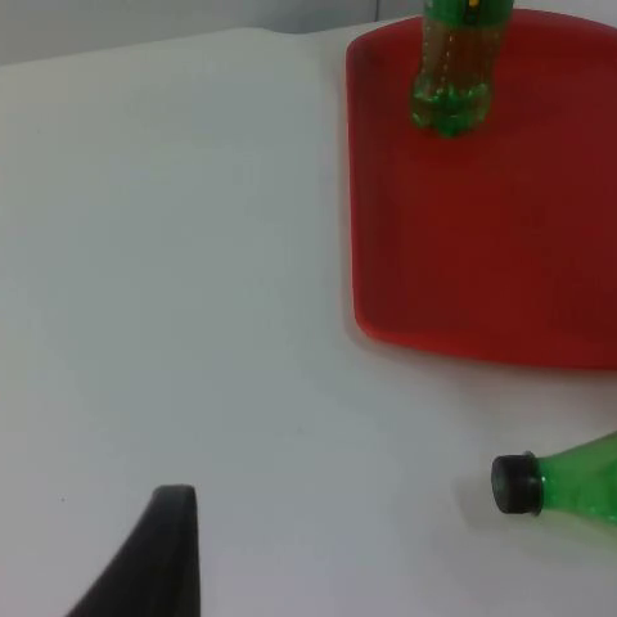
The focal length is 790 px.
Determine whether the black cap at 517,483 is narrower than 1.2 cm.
No
